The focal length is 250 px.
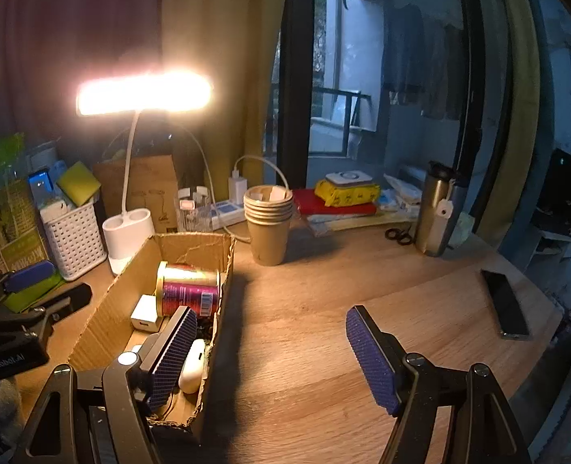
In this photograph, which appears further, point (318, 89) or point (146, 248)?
point (318, 89)

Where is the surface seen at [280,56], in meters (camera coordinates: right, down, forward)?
(-0.005, -0.457, 0.532)

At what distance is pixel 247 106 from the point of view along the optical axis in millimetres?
466

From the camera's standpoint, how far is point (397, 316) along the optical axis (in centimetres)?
30.1

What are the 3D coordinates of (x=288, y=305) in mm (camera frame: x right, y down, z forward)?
(5, 96, 320)

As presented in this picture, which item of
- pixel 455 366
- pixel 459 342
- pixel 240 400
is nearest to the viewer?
pixel 240 400

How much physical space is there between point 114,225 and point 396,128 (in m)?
2.368

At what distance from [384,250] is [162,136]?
0.485 meters

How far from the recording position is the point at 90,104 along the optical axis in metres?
0.160

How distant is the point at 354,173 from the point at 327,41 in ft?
7.894

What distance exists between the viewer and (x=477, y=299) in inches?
12.42

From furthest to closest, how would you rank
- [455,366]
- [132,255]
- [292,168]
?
[292,168], [132,255], [455,366]

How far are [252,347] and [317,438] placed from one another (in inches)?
4.99

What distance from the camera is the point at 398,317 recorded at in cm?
30.0

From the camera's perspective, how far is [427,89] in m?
1.175

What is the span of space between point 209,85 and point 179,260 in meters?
0.249

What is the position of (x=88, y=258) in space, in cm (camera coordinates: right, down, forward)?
(-33.4, 4.2, 32.7)

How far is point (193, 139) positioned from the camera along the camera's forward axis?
455 millimetres

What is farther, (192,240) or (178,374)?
(192,240)

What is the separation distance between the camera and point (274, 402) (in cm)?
20.0

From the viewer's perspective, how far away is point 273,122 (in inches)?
25.75

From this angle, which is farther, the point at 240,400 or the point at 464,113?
the point at 464,113

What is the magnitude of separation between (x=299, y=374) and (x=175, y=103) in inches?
12.84
